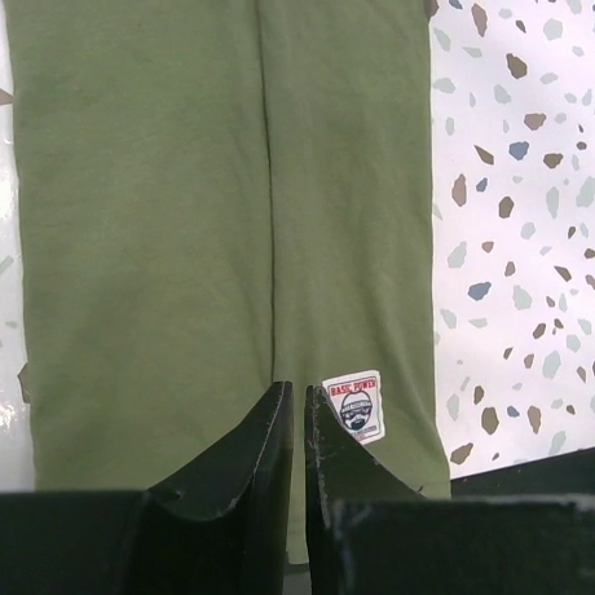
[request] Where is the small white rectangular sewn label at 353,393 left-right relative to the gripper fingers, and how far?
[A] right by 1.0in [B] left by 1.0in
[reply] A
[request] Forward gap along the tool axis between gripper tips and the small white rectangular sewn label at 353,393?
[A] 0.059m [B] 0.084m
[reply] B
